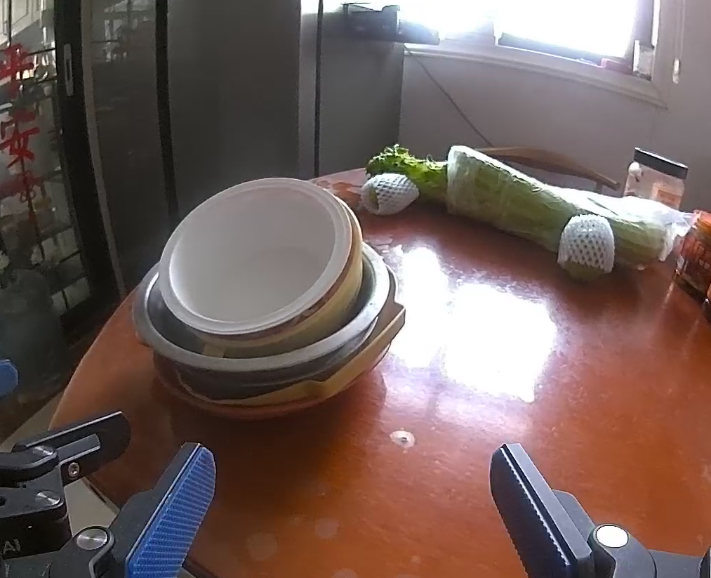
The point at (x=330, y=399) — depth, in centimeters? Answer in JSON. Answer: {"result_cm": 25.7}
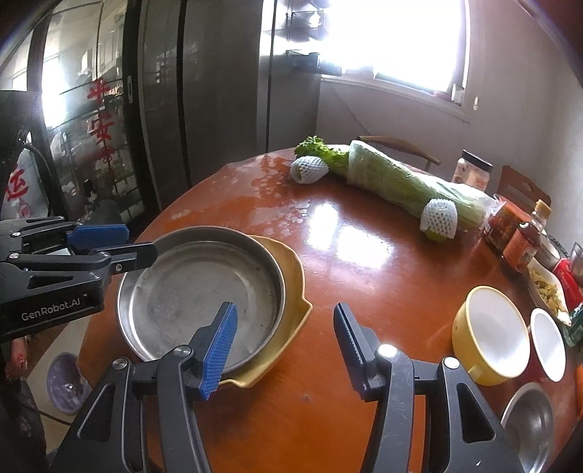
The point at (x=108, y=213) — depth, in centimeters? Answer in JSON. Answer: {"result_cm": 99.5}
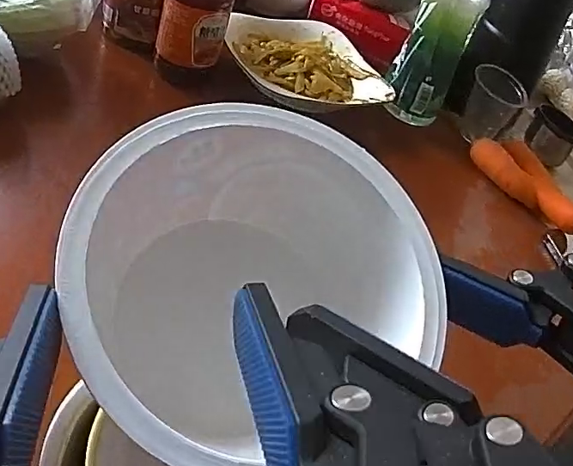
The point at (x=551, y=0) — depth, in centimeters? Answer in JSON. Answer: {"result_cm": 48.2}
